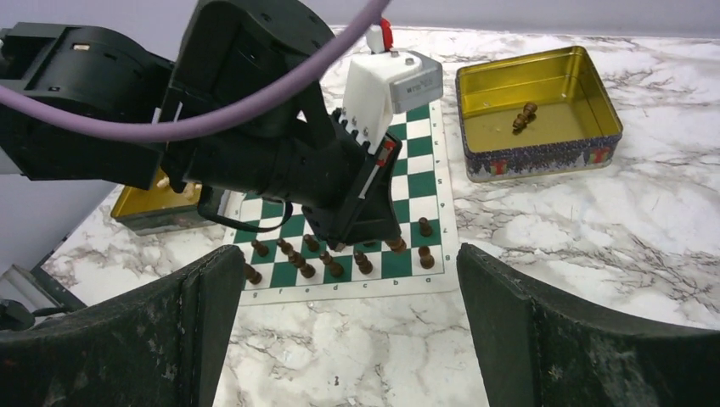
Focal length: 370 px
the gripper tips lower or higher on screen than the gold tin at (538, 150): Lower
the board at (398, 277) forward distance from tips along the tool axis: 13 centimeters
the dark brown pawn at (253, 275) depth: 48 centimeters
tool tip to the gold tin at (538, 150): 35 centimeters
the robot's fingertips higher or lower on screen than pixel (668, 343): Higher
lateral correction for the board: Right
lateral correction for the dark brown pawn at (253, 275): Left
